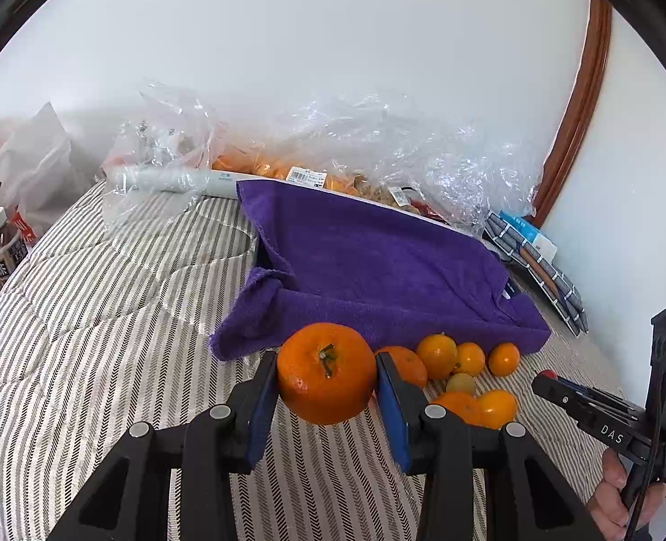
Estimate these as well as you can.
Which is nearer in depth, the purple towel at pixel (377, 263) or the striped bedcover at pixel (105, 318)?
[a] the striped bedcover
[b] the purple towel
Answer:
a
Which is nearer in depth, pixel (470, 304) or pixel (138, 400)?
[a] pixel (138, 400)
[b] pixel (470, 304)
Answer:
a
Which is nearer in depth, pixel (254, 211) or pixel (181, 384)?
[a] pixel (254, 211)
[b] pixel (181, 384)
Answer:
b
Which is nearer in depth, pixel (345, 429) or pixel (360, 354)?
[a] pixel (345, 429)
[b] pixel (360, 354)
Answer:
b
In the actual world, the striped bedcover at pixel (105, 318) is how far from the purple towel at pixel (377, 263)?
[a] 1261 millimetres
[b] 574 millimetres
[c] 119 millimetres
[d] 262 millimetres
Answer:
d
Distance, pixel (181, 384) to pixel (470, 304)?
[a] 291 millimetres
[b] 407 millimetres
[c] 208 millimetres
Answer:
a
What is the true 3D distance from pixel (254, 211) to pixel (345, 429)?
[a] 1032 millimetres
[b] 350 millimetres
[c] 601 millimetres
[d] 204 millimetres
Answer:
d
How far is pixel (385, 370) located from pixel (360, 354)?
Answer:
12 millimetres
